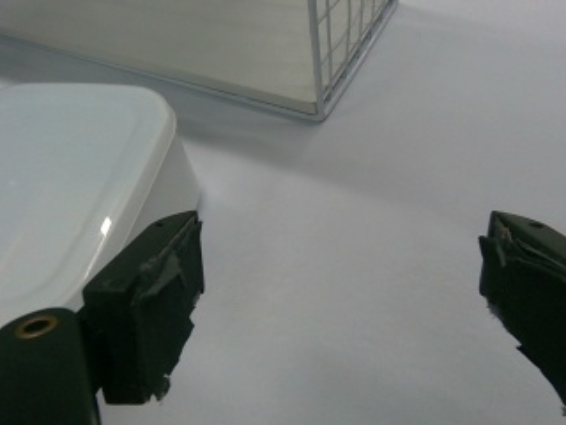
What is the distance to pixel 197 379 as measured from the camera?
17.1 centimetres

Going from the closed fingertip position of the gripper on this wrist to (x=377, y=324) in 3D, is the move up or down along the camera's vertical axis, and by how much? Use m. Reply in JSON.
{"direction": "down", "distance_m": 0.043}

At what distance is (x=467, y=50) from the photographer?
0.27 m

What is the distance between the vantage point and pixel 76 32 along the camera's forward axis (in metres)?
0.33

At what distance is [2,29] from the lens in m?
0.35

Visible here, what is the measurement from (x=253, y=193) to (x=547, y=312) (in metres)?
0.17

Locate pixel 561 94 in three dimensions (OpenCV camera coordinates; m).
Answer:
(0.176, -0.074, 0.230)

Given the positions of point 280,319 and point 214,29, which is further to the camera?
point 214,29

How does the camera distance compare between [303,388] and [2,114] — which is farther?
[2,114]

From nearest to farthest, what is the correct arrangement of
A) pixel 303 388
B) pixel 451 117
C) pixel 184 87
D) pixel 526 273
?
pixel 526 273 < pixel 303 388 < pixel 451 117 < pixel 184 87

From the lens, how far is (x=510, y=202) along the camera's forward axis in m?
0.20

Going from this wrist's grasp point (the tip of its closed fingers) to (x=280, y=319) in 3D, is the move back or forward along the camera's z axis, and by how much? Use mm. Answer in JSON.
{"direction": "forward", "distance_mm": 68}

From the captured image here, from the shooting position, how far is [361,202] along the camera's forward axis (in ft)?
0.69

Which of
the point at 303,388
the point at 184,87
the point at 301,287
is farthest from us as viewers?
the point at 184,87

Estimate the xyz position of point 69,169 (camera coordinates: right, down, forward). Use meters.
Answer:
(-0.091, -0.018, 0.169)

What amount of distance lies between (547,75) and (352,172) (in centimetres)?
15.1

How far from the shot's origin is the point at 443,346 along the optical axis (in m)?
0.16

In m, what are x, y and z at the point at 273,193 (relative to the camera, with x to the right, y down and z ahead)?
(-0.005, -0.011, 0.221)

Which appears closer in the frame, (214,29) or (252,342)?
(252,342)

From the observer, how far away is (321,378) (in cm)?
16.3

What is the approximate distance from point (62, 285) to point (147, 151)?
0.208 feet

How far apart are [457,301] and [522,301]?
0.10 meters

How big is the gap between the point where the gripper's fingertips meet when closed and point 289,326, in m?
0.08

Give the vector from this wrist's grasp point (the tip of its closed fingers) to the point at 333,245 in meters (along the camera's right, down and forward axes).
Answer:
(0.010, 0.008, 0.086)

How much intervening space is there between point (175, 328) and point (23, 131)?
153 mm

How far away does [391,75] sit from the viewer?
26.3 cm

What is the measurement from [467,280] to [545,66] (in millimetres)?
172
